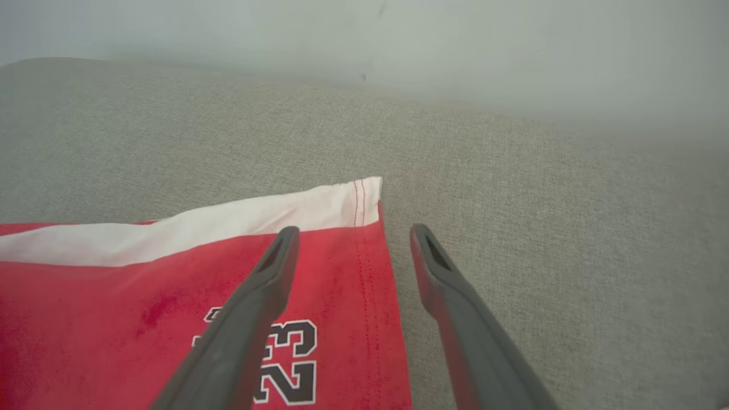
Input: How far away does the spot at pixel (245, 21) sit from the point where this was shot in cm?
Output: 37.5 cm.
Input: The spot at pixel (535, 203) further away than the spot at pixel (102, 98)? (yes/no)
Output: No.
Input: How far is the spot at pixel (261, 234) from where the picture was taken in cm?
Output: 18.2 cm.
